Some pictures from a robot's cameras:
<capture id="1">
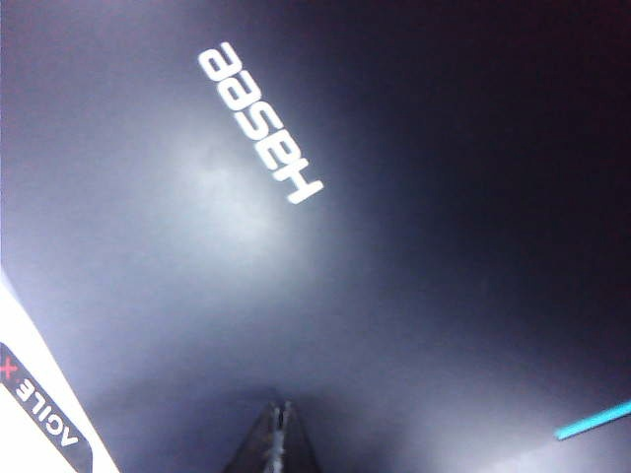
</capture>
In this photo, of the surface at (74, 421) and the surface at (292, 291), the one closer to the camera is the surface at (292, 291).
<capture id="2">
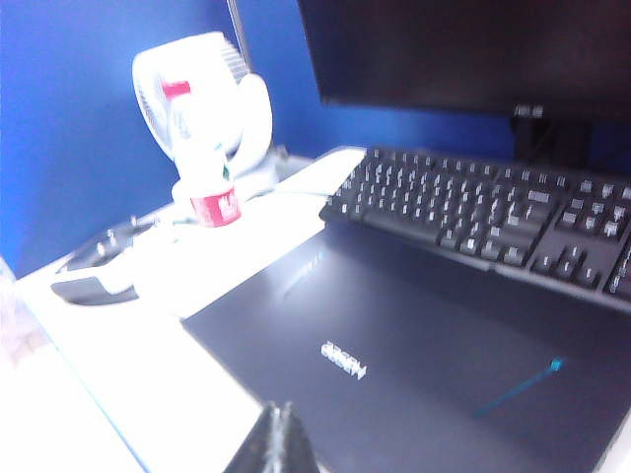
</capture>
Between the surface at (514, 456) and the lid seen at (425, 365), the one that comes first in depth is the surface at (514, 456).
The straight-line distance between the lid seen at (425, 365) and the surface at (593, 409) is 4.5 in.
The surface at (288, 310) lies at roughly 17.5 in from the camera.
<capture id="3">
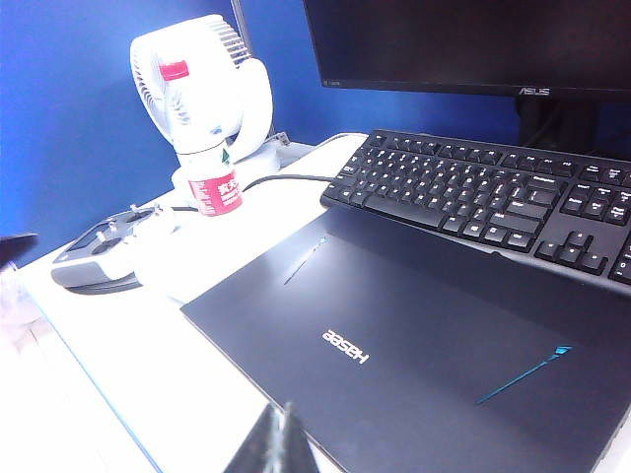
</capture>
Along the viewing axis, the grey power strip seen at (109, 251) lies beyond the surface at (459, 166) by 3.8 in.
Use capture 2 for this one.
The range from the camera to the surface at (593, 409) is 11.6 in.
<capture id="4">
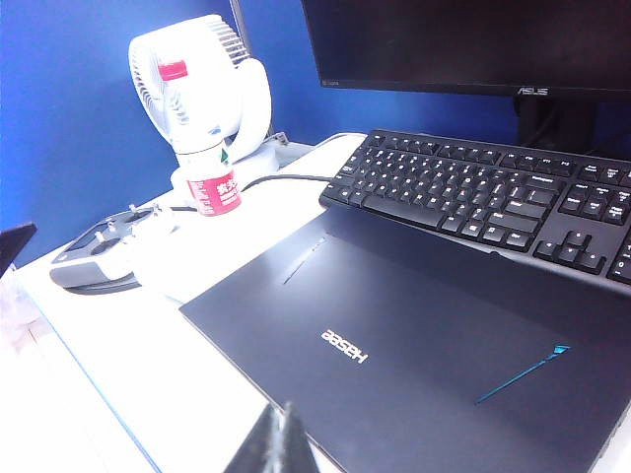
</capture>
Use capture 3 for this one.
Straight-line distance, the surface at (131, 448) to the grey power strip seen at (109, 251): 12.6 in.
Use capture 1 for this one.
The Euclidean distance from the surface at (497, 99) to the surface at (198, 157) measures 6.2 in.
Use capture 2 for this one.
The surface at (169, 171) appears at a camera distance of 36.4 in.
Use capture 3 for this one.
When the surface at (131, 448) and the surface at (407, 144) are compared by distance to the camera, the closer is the surface at (131, 448).
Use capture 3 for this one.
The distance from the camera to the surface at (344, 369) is 13.9 in.
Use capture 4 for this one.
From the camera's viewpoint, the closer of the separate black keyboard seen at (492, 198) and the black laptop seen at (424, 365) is the black laptop.
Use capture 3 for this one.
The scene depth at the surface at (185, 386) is 16.4 in.
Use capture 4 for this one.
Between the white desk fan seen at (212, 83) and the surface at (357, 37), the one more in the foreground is the surface at (357, 37).
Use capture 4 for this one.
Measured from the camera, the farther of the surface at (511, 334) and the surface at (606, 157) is the surface at (606, 157).
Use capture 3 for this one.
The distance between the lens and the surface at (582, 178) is 18.0 in.
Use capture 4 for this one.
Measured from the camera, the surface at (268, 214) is 25.3 in away.
